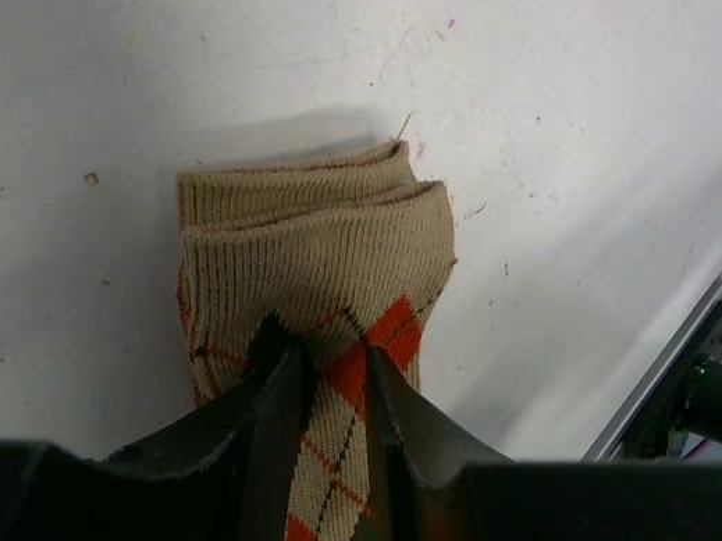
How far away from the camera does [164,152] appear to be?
12.3 centimetres

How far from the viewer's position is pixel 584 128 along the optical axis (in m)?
0.255

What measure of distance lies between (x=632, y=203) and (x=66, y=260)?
0.980 feet

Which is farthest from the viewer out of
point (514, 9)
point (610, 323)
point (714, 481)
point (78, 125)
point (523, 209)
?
point (610, 323)

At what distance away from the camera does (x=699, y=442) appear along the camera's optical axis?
0.508 meters

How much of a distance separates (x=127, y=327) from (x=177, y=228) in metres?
0.026

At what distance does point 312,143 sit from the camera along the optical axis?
0.151 m

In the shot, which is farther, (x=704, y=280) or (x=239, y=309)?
(x=704, y=280)

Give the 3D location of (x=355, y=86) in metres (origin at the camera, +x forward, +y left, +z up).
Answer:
(0.157, 0.002, 0.052)

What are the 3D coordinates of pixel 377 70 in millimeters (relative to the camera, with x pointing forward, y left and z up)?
(161, -5, 59)

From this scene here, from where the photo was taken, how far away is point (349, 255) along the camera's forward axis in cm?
13.9

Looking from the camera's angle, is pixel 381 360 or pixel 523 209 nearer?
pixel 381 360

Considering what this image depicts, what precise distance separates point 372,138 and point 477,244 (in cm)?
7.2

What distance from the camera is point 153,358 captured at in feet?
0.433

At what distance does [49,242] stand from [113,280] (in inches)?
0.62

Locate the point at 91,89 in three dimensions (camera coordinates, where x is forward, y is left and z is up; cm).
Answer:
(11.0, 5.5, 3.7)

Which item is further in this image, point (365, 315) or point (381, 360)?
point (365, 315)

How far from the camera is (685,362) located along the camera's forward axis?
0.439 m

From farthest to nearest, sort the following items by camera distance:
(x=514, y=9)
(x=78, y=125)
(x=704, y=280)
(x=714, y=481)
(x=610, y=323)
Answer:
(x=704, y=280), (x=610, y=323), (x=514, y=9), (x=78, y=125), (x=714, y=481)

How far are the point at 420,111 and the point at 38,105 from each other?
0.111 m

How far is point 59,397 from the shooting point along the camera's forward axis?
0.387ft

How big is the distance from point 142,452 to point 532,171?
0.659 feet

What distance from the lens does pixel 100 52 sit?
0.361 ft
